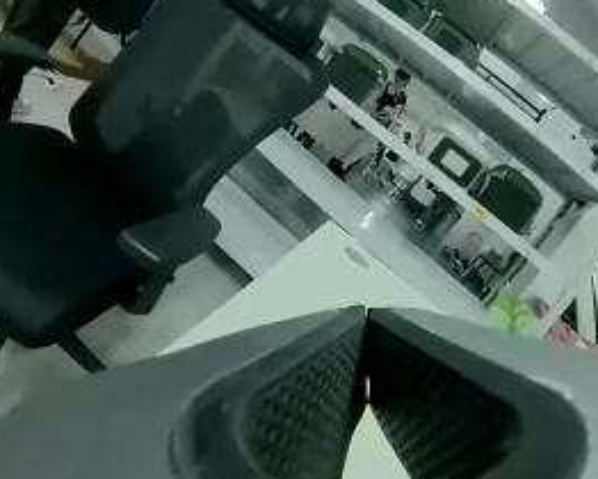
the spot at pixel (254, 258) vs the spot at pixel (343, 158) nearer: The spot at pixel (254, 258)
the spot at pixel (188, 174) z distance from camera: 80 cm
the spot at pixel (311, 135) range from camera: 287 cm
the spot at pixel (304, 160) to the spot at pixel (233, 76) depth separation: 100 cm
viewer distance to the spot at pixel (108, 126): 81 cm
